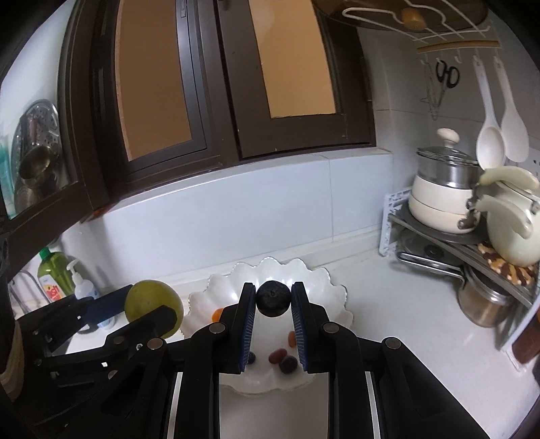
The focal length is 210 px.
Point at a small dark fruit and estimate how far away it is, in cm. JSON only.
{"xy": [272, 298], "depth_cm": 11.6}
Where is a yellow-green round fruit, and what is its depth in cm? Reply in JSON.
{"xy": [147, 296], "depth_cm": 12.3}
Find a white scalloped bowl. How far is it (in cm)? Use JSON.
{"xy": [261, 377], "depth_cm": 25.5}
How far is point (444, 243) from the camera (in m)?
0.276
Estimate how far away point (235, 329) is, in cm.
7.9
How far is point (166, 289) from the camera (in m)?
0.136
